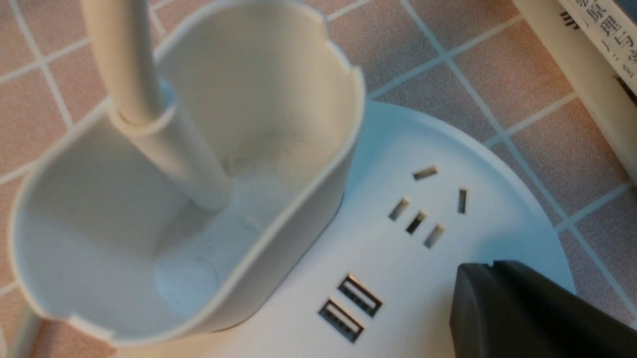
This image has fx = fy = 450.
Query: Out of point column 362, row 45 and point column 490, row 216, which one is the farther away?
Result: point column 362, row 45
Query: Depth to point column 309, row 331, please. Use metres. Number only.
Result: 0.116
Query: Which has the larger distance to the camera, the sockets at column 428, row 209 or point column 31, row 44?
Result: point column 31, row 44
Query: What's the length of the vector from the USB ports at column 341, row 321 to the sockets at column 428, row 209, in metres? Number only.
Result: 0.039
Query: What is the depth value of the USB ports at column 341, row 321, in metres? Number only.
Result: 0.117
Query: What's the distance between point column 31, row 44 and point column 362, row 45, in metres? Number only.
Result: 0.126
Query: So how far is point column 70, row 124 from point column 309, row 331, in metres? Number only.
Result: 0.115
